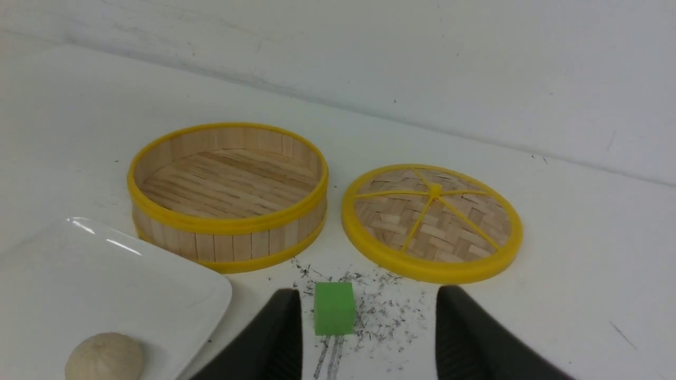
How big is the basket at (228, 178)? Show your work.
Actual size ≈ 20.3 cm
Endpoints: (131, 197), (326, 197)
Size in pixels = 326 - 131 = 195 px
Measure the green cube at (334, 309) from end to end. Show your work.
Actual size ≈ 4.7 cm
Endpoints: (334, 282), (334, 334)
Size in pixels = 334 - 282 = 52 px
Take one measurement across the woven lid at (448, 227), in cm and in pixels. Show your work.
Actual size ≈ 21.2 cm
Endpoints: (343, 200), (518, 246)
Size in pixels = √((518 - 343)² + (246 - 200)²) = 181 px
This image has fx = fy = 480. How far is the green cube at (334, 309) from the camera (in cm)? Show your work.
Distance = focal length × actual size / size in pixels = 480 × 4.7 / 52 = 43.4 cm
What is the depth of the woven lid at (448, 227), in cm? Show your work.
Distance = focal length × actual size / size in pixels = 480 × 21.2 / 181 = 56.2 cm
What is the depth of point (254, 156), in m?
0.64
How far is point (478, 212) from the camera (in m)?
0.57
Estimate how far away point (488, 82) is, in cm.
73.9
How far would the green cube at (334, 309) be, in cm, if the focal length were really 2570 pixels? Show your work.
Distance = focal length × actual size / size in pixels = 2570 × 4.7 / 52 = 232.3 cm
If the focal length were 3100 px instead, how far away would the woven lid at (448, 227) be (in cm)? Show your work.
Distance = focal length × actual size / size in pixels = 3100 × 21.2 / 181 = 363.1 cm
